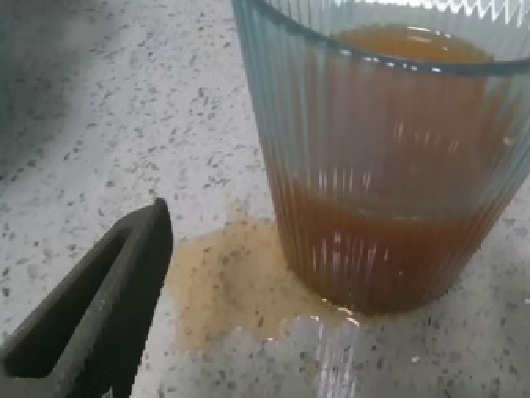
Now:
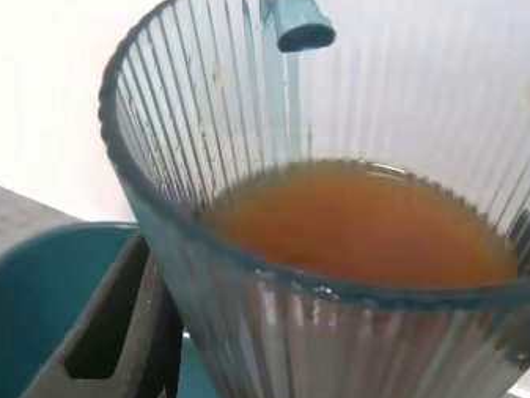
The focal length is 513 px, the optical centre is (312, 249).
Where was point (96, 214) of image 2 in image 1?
out of view
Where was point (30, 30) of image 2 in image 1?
out of view
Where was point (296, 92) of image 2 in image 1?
out of view
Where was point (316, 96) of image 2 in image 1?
out of view
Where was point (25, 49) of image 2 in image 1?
out of view
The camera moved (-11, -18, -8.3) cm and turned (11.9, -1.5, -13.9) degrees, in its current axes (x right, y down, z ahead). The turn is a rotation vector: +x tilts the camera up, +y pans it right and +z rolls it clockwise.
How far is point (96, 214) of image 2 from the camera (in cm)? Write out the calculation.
In image 1: out of view, so can't triangulate
Depth ≈ 43.3 cm
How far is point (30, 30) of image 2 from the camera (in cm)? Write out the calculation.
In image 1: out of view, so can't triangulate
Depth ≈ 34.2 cm
